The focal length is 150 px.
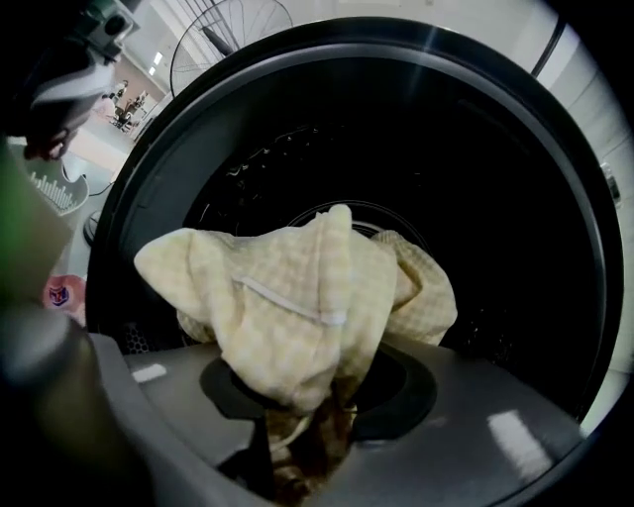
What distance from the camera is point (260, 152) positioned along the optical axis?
0.246m

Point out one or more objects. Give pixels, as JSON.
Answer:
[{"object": "pale yellow checked garment", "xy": [296, 296]}, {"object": "dark washing machine drum", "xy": [495, 197]}]

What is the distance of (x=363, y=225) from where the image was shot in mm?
480

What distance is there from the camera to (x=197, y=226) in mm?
232
